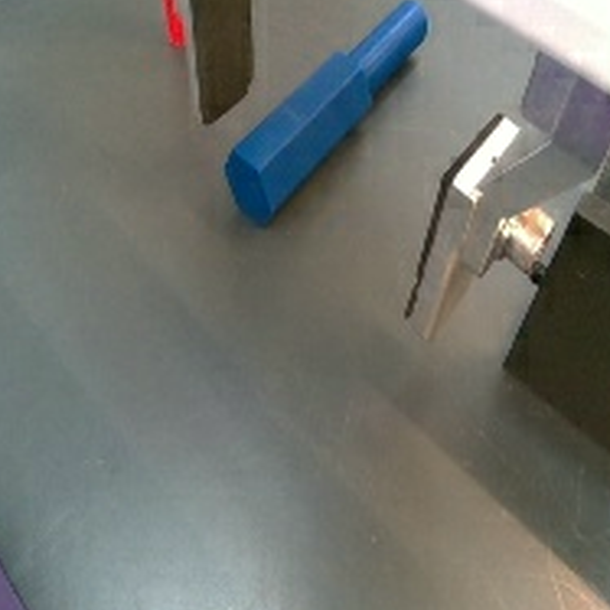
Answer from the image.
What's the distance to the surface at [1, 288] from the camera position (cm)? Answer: 16.0 centimeters
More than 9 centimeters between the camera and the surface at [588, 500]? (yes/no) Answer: Yes
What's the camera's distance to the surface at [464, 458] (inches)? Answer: 5.4 inches
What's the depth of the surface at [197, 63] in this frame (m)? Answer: 0.148 meters
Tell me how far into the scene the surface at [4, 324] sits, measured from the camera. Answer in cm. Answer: 15.3 centimeters
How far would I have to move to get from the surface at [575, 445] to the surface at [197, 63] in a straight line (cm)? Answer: 13.3 centimeters
